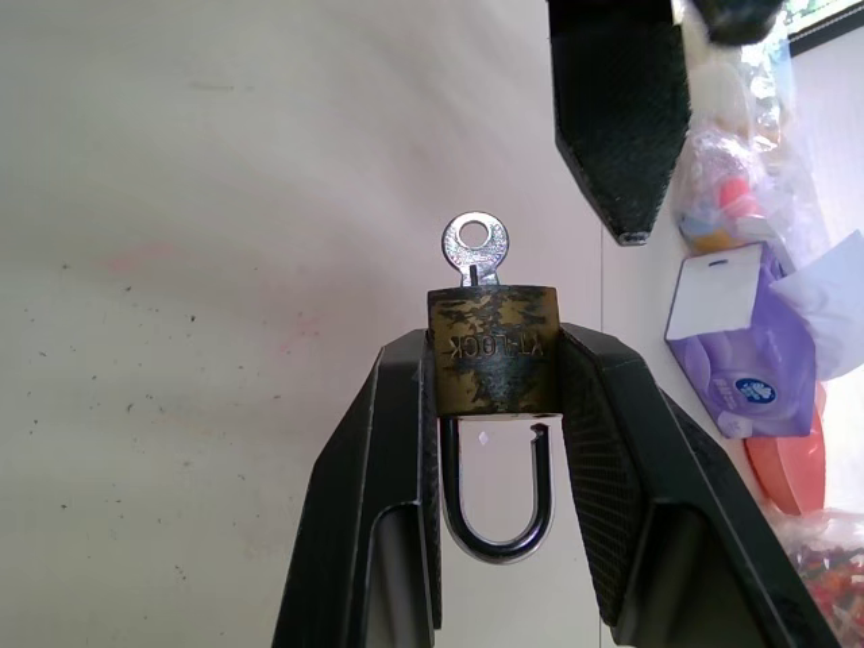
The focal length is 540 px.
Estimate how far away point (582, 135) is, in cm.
10.7
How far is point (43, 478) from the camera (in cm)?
11.8
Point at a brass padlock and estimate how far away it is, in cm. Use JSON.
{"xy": [494, 366], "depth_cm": 9.3}
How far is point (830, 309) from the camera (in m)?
0.340
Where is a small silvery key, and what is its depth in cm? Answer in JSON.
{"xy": [475, 249], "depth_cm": 11.1}
